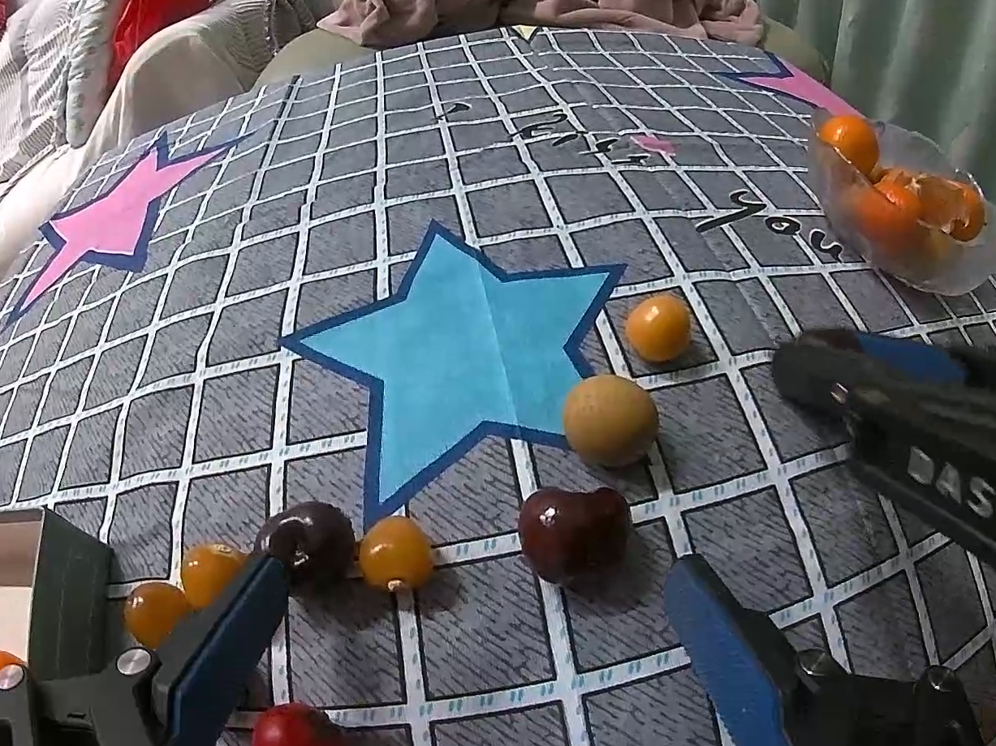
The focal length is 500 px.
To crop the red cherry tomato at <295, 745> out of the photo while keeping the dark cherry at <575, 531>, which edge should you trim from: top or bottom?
bottom
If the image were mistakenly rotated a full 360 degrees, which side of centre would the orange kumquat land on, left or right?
right
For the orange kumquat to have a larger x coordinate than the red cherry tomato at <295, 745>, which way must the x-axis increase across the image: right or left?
right
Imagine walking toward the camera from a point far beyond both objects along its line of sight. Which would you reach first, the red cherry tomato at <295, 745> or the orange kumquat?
the orange kumquat
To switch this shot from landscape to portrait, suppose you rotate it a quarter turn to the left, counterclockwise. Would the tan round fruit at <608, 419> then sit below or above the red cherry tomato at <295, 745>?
above
